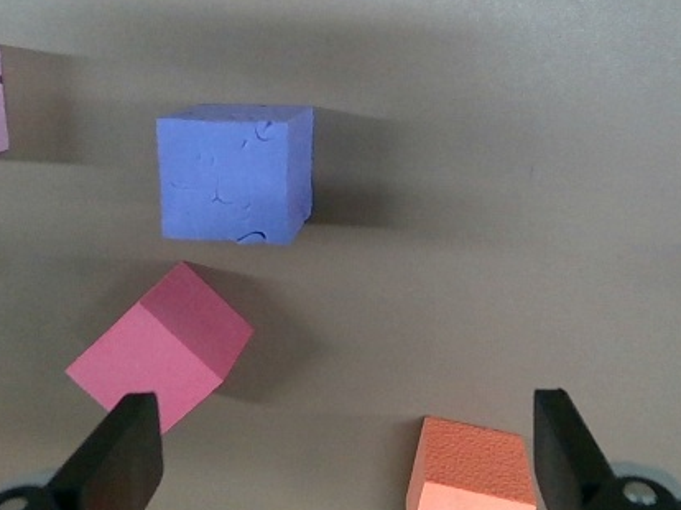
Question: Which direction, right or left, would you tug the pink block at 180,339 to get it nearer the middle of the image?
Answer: right

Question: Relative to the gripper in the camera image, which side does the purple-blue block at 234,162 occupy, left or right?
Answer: left

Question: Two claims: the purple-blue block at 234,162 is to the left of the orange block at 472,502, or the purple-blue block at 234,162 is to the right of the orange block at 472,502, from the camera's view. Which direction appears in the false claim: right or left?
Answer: right

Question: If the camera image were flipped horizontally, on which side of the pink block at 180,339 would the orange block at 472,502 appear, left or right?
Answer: left

